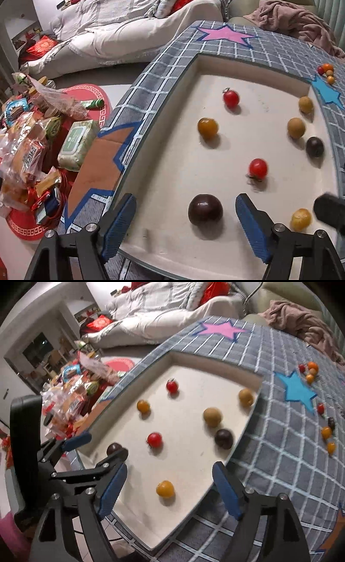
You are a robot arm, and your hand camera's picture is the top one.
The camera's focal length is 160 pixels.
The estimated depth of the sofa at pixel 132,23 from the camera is 93.0 cm.
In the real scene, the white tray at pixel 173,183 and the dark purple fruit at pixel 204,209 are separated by 4.7 cm, point to point.
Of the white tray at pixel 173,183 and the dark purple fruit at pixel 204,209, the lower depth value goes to the dark purple fruit.
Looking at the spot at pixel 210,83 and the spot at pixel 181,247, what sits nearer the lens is the spot at pixel 181,247.
